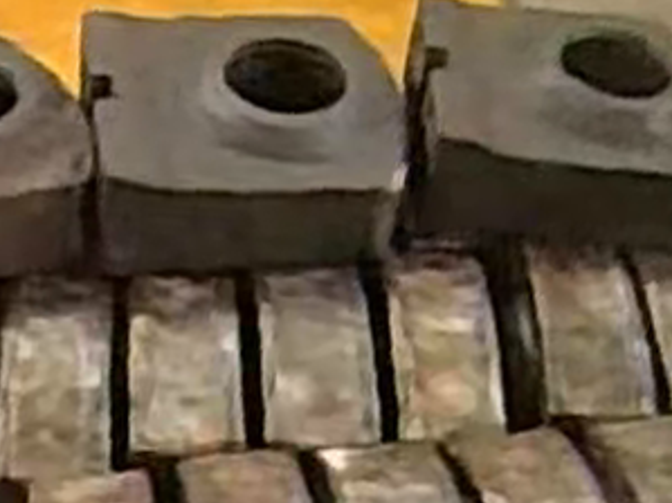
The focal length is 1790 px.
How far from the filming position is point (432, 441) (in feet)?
3.205

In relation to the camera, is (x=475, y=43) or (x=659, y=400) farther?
(x=475, y=43)

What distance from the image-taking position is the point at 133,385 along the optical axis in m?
0.988

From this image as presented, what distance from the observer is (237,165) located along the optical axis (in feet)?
3.404

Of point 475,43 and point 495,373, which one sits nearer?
point 495,373

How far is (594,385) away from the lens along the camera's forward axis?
39.66 inches

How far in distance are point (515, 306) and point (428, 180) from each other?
0.091 m

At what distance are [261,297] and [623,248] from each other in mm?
226

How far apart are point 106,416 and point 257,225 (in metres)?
0.154

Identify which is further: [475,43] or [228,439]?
[475,43]

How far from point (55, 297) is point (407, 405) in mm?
212

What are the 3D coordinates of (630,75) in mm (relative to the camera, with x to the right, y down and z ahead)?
(183, -110, 1111)

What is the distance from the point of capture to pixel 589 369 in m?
1.015

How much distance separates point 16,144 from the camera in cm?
102.0

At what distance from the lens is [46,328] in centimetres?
101.2

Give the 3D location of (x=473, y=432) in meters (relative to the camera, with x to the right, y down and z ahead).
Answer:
(0.075, 0.099, 0.982)

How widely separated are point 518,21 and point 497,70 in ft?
0.195

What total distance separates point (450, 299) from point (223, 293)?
134 millimetres

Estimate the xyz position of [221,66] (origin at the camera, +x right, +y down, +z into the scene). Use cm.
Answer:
(-7.2, -11.6, 111.4)

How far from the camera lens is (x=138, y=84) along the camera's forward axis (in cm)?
109.5

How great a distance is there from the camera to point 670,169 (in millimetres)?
1085
